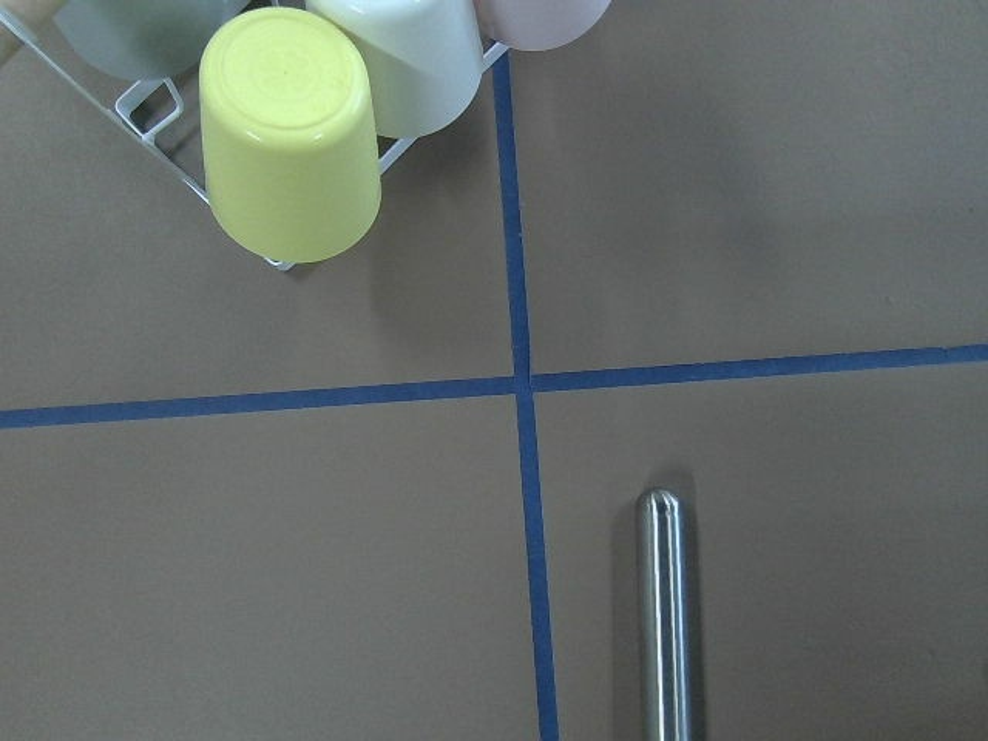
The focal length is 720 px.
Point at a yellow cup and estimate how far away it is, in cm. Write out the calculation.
Pixel: (289, 139)
Endpoints: (202, 143), (374, 127)
Size in the image = sqrt((374 - 202)^2 + (143 - 127)^2) = 173 px
Actual size ≈ 6.2 cm
Distance = focal length * actual size / size in the image = 720 * 6.2 / 173 = 25.8 cm
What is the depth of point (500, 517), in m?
0.387
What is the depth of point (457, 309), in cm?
39.7
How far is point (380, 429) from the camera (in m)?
0.391
